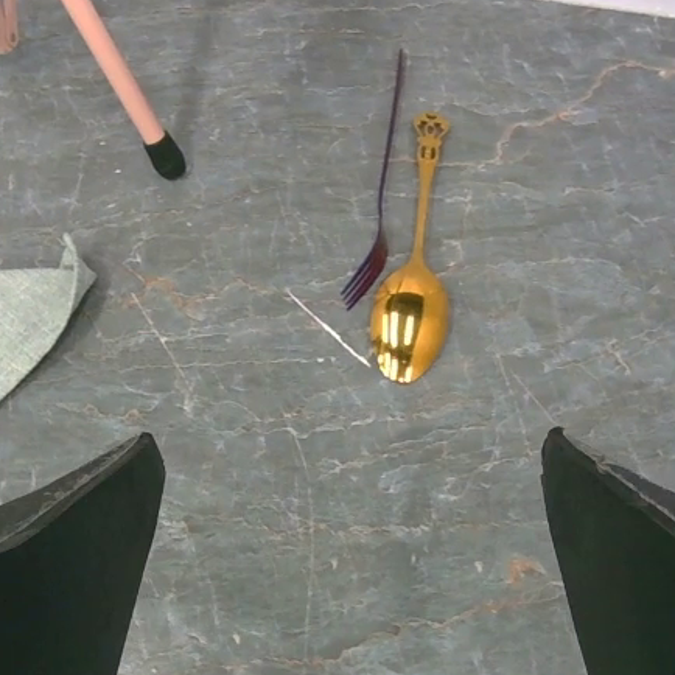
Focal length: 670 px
### If the gripper travels 20 in the way it's pointing, do its fingertips stop short of the point level with the spoon @ (x=408, y=316)?
no

### gripper left or right of the spoon @ (x=408, y=316)?
left

